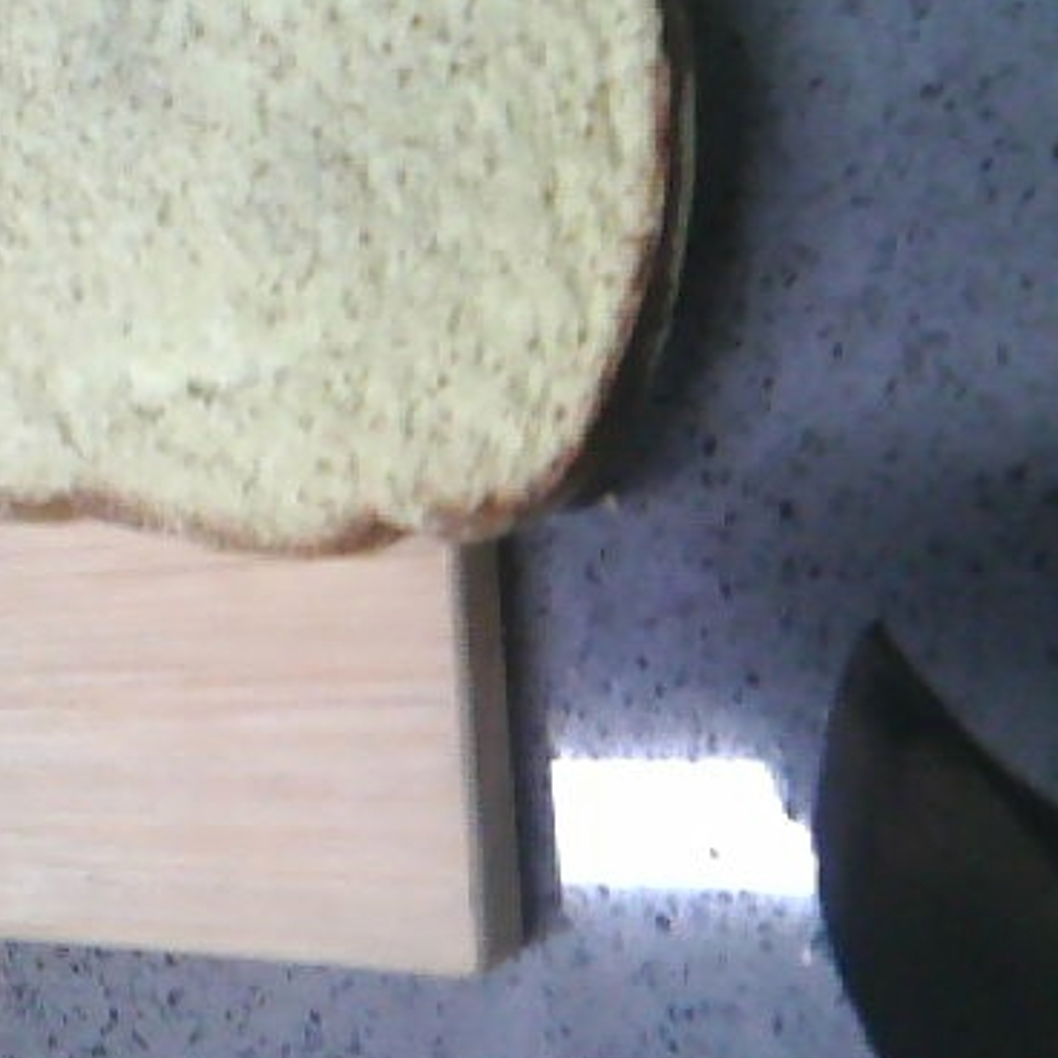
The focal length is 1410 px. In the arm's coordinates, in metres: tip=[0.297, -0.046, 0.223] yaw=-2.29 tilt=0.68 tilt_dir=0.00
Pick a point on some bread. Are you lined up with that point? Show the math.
Bread: at (294, 125)
Going straight down, the gripper lands at: (745, 717)
Gap right in the image ≈ -0.056 m
Gap up in the image ≈ 0.093 m
Image right, in the arm's axes = (cos(yaw), sin(yaw)) = (cos(-2.29), sin(-2.29)) = (-0.659, -0.752)
Image up, in the arm's axes = (-sin(yaw), cos(yaw)) = (0.752, -0.659)
Move = gap right × image right + gap up × image up = -0.056 × (-0.659, -0.752) + 0.093 × (0.752, -0.659) = (0.107, -0.019) m
Goal = tip + move = (0.297, -0.046) + (0.107, -0.019) = (0.404, -0.065) m
Length of the move = √(0.107² + (-0.019)²) = 0.109 m
Lined up (within 0.02 m)? 0.109 ≥ 0.02, so no
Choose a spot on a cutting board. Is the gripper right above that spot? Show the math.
Cutting board: at (242, 757)
Going straight down, the gripper lands at: (745, 717)
Gap right in the image ≈ -0.081 m
Gap up in the image ≈ -0.007 m
Image right, in the arm's axes = (cos(yaw), sin(yaw)) = (cos(-2.29), sin(-2.29)) = (-0.659, -0.752)
Image up, in the arm's axes = (-sin(yaw), cos(yaw)) = (0.752, -0.659)
Move = gap right × image right + gap up × image up = -0.081 × (-0.659, -0.752) + (-0.007) × (0.752, -0.659) = (0.048, 0.066) m
Goal = tip + move = (0.297, -0.046) + (0.048, 0.066) = (0.345, 0.020) m
Length of the move = √(0.048² + 0.066²) = 0.082 m
Lined up (within 0.02 m)? 0.082 ≥ 0.02, so no
